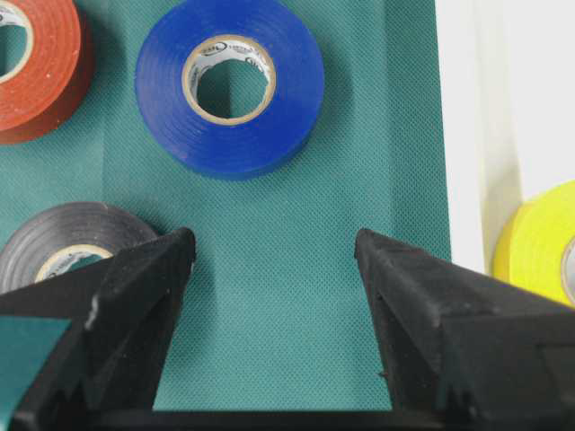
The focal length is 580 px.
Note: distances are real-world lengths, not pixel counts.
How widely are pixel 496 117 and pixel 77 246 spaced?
0.176 meters

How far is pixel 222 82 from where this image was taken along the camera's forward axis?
24.8 centimetres

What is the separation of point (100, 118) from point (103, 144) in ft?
0.036

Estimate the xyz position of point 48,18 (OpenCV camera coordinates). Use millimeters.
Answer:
(-94, -82, 232)

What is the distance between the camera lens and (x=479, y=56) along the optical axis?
24.6 cm

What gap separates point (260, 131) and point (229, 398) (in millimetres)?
106

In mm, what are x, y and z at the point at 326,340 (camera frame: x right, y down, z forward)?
(17, 47, 234)

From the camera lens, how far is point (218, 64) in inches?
9.79

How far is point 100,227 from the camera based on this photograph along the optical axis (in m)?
0.223

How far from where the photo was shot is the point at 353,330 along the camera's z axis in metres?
0.234

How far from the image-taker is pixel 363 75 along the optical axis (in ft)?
0.810

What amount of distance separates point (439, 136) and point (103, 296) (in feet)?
0.589

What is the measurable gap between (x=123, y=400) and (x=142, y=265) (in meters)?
0.027

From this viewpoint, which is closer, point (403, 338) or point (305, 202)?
point (403, 338)

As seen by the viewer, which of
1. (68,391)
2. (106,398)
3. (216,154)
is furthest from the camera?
(216,154)

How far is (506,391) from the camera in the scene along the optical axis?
0.078 meters

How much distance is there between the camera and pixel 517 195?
9.37 inches

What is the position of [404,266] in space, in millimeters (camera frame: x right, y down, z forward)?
(24, 9, 118)

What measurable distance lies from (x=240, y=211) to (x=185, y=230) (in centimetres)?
9.4

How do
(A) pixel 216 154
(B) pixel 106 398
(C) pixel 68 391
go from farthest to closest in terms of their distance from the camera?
(A) pixel 216 154 → (B) pixel 106 398 → (C) pixel 68 391

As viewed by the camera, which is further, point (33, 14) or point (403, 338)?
point (33, 14)

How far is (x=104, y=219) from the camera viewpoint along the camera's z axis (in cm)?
22.3

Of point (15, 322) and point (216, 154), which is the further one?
point (216, 154)
